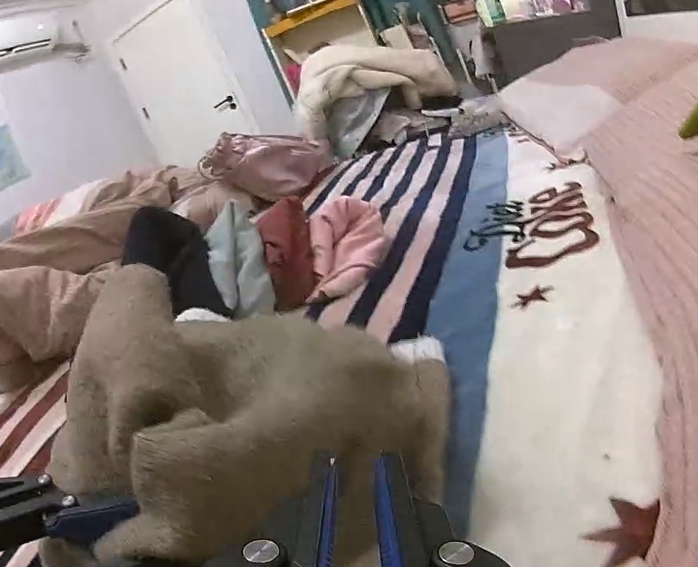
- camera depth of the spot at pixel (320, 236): 58 centimetres
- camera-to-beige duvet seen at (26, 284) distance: 68 centimetres
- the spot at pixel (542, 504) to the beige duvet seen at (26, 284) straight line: 86 centimetres
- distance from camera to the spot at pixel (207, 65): 303 centimetres
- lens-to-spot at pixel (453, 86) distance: 183 centimetres
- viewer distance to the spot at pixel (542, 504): 20 centimetres
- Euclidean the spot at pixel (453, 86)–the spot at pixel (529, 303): 174 centimetres
